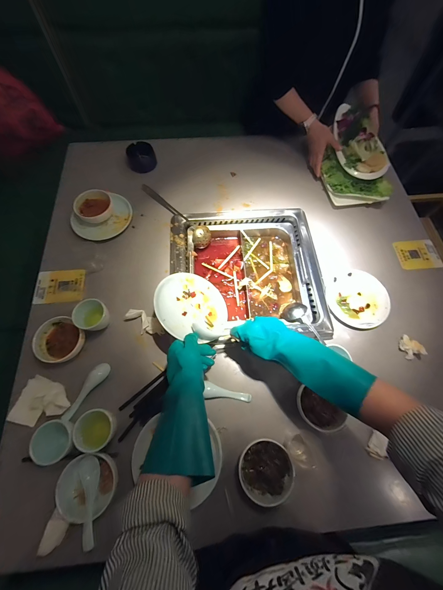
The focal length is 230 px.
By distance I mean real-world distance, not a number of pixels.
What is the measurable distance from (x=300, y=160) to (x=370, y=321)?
62.8cm

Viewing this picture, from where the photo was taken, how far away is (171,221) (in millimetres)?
741

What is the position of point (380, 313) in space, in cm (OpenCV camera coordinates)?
(42.7, 5.0, 62.8)

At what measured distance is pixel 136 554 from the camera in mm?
250

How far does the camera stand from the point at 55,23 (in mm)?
1124

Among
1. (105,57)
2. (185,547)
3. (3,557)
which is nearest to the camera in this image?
(185,547)

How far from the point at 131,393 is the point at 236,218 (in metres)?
0.586

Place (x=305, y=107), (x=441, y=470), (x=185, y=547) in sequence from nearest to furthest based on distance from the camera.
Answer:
(x=441, y=470), (x=185, y=547), (x=305, y=107)

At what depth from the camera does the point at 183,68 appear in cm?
142.2

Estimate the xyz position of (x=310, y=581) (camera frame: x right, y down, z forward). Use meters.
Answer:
(0.086, 0.277, 0.227)

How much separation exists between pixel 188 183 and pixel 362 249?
626mm

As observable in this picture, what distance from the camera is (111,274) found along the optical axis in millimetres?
681

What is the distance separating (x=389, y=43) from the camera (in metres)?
1.380

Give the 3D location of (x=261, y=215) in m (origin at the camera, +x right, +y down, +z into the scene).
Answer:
(0.129, -0.259, 0.763)

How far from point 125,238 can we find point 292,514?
795 millimetres

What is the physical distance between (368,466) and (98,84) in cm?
208.1

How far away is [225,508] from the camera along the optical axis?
1.547 ft

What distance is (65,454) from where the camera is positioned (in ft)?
1.454

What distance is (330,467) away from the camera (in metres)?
0.516

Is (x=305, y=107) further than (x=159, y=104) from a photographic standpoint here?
No

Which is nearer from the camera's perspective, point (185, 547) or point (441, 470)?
point (441, 470)

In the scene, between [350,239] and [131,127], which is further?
[131,127]

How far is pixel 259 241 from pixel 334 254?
27.2cm
